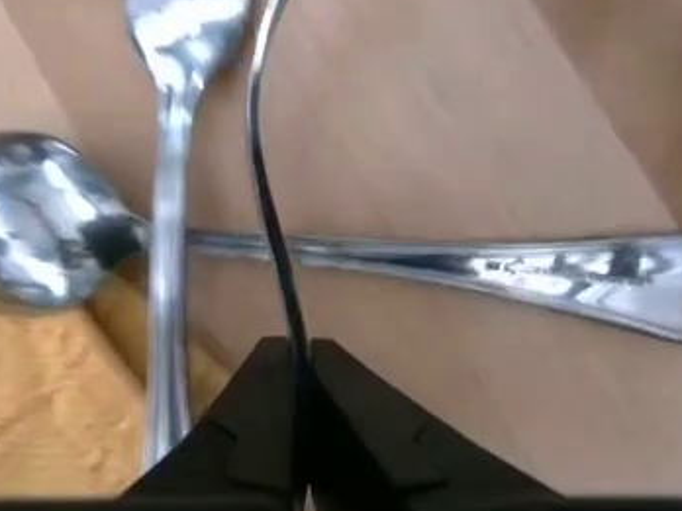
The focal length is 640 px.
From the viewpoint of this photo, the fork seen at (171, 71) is 0.13 m away.
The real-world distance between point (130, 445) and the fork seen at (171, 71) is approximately 0.08 m.
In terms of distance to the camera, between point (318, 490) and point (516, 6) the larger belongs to point (516, 6).
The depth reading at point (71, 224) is 0.13 m.
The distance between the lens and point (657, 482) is 0.14 m.
